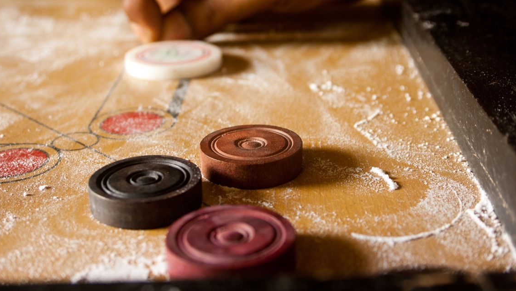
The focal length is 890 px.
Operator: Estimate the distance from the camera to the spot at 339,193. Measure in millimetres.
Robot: The depth of the spot at 339,193 is 262 mm.
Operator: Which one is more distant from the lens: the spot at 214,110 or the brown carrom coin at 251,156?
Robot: Of the spot at 214,110 and the brown carrom coin at 251,156, the one sitting further away is the spot at 214,110.
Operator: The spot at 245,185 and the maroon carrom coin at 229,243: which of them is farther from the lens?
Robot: Seen from the camera, of the spot at 245,185 and the maroon carrom coin at 229,243 the further one is the spot at 245,185.
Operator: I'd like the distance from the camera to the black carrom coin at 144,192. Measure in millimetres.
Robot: The estimated depth of the black carrom coin at 144,192 from the camera is 245 mm.
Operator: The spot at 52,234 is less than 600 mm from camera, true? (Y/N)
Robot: Y
